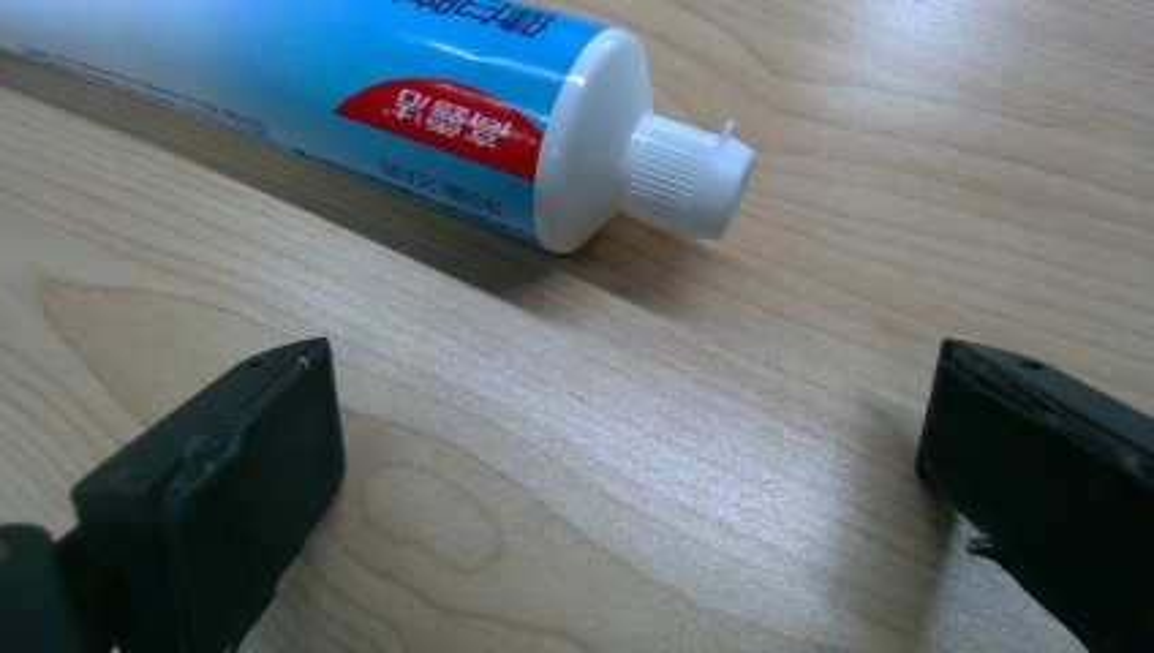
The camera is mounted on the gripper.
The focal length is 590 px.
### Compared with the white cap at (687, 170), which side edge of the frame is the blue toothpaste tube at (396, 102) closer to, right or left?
Left

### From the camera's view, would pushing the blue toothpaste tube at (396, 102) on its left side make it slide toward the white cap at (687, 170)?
Yes

